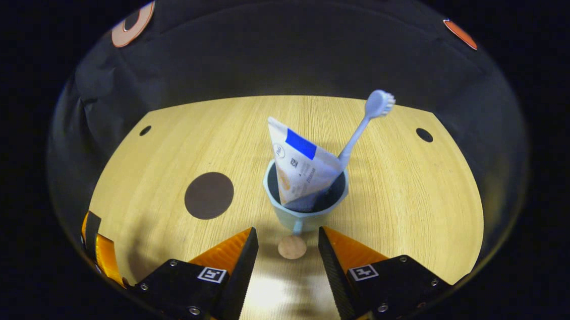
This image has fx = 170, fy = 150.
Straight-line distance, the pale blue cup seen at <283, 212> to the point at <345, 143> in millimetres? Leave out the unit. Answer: 221
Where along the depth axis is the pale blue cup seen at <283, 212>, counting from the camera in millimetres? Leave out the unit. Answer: 129
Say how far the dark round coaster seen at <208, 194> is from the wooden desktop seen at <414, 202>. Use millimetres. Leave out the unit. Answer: 343
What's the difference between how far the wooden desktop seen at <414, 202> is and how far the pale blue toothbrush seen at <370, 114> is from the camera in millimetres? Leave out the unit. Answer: 109
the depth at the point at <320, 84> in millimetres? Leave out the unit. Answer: 380
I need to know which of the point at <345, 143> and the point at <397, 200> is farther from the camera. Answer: point at <345, 143>
